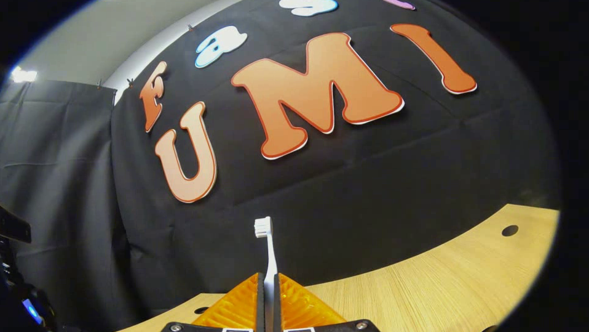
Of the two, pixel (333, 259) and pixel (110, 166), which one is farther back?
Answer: pixel (110, 166)
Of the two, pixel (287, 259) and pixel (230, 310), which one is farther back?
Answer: pixel (287, 259)
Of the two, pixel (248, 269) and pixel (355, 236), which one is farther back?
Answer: pixel (248, 269)
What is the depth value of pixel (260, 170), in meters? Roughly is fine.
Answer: 0.58 m
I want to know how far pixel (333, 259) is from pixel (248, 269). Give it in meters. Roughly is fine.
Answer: 0.30 m
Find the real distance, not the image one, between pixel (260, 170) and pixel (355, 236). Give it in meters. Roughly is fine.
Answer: 0.34 m
